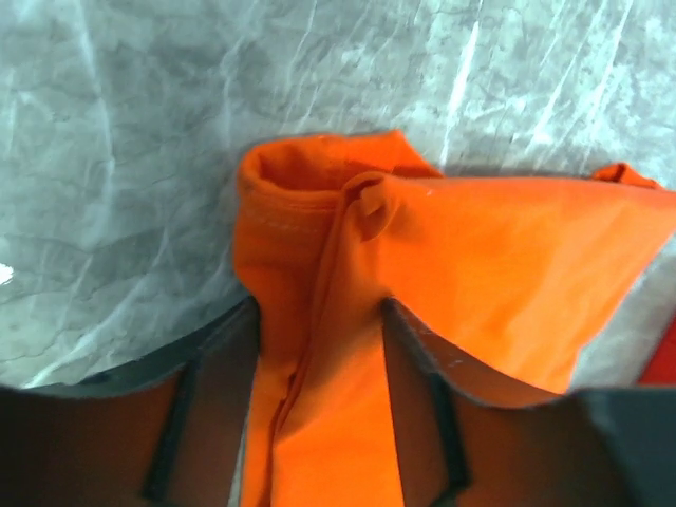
How far are the tips of the gripper jaws from the orange cloth at (514,266)? No need to be exact. Tell me briefly.
About 3 in.
